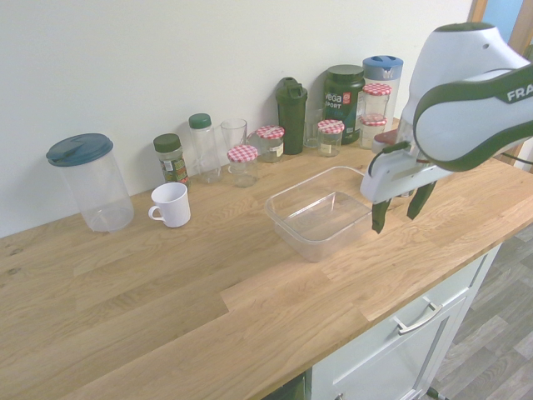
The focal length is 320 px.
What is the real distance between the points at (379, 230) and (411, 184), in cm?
11.0
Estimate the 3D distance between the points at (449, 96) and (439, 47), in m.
0.11
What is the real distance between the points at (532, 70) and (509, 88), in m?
0.02
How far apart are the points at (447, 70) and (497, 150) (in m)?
0.14
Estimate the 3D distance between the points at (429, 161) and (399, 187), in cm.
5.9
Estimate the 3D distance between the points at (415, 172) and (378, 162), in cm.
8.4
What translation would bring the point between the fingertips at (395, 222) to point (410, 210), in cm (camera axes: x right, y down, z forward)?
3.5, -2.2, 0.9
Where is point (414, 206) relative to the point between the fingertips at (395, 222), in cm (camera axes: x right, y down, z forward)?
3.6, -3.1, -0.2
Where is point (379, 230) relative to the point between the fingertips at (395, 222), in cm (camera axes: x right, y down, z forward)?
-3.9, 1.4, -2.4
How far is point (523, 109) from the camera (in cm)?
29.7
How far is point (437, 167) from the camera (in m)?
0.55
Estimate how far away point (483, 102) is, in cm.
31.9
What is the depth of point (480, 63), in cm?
39.8
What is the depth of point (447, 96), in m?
0.34
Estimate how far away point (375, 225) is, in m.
0.62
